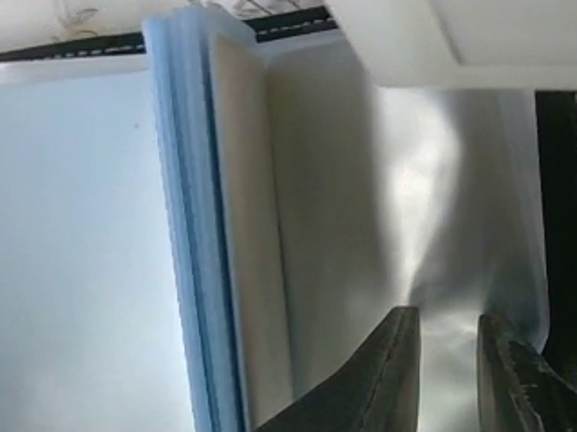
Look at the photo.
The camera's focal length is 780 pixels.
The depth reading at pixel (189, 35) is 115 millimeters.
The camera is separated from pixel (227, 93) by 124 millimeters.
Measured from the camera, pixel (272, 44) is 151 millimeters away.
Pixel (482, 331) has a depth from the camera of 134 millimeters.
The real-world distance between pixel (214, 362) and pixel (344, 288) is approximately 35 millimeters.
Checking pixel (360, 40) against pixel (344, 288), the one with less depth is pixel (360, 40).
